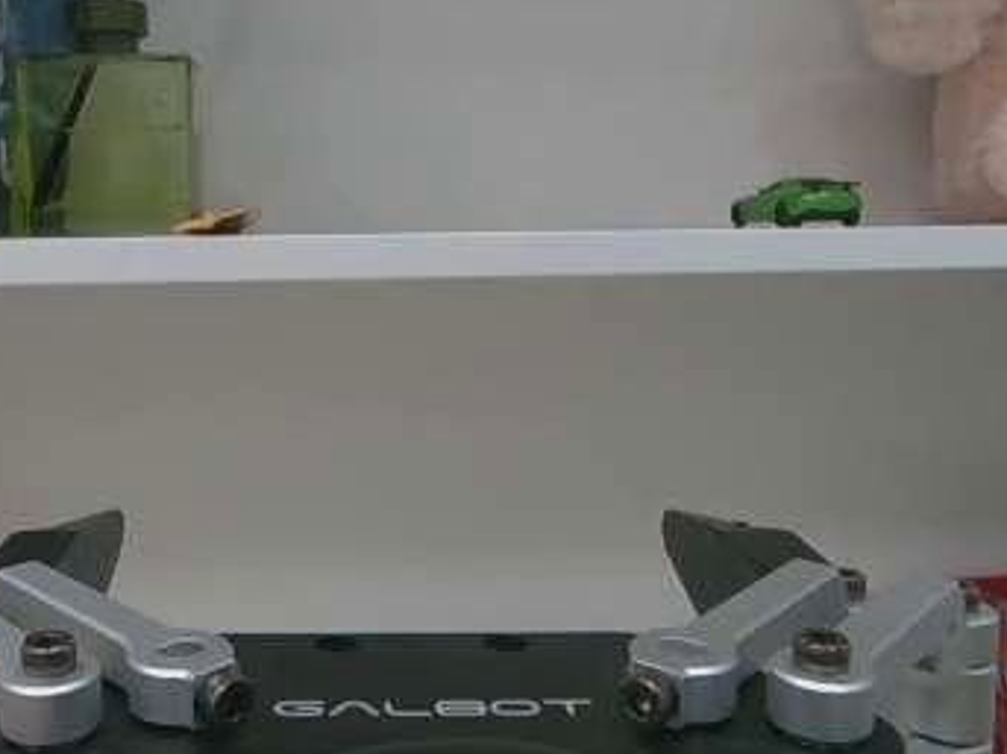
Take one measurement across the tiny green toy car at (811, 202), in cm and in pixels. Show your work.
Physical size: about 6.5 cm
Edge pixels: (738, 202), (861, 202)
Size in pixels = 861 - 738 = 123 px
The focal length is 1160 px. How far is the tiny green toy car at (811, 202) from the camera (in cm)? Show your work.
Depth = focal length * physical size / size in pixels = 1160 * 6.5 / 123 = 61.3 cm
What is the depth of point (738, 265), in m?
0.479
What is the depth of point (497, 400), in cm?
71.8
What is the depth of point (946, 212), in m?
0.690
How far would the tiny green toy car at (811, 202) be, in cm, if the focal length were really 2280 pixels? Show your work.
Depth = focal length * physical size / size in pixels = 2280 * 6.5 / 123 = 120.5 cm
